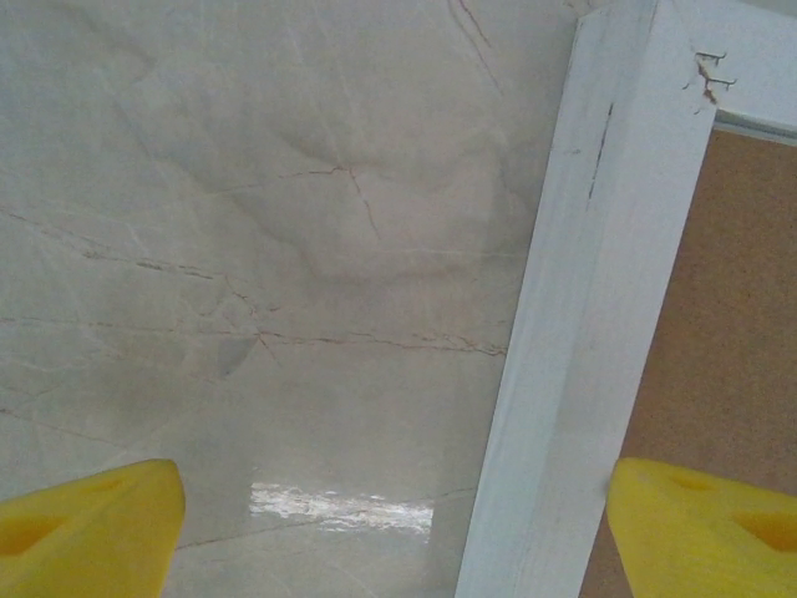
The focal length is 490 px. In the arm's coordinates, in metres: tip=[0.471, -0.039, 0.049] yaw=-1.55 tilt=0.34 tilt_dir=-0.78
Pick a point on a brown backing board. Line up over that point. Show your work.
Brown backing board: at (715, 411)
Going straight down, the gripper lands at: (367, 422)
Offset right in the picture: about 0.093 m
Offset up in the picture: about -0.004 m
Picture right, in the arm's axes = (cos(yaw), sin(yaw)) = (cos(-1.55), sin(-1.55)) = (0.021, -1.000)
Picture up, in the arm's axes = (-sin(yaw), cos(yaw)) = (1.000, 0.021)
Move = offset right * picture right + offset up * picture up = 0.093 * (0.021, -1.000) + (-0.004) * (1.000, 0.021) = (-0.002, -0.093) m
Target = tip + move = (0.471, -0.039) + (-0.002, -0.093) = (0.469, -0.132) m
Length of the move = sqrt((-0.002)^2 + (-0.093)^2) = 0.093 m
Lined up already (within 0.02 m)? 0.093 >= 0.02, so no
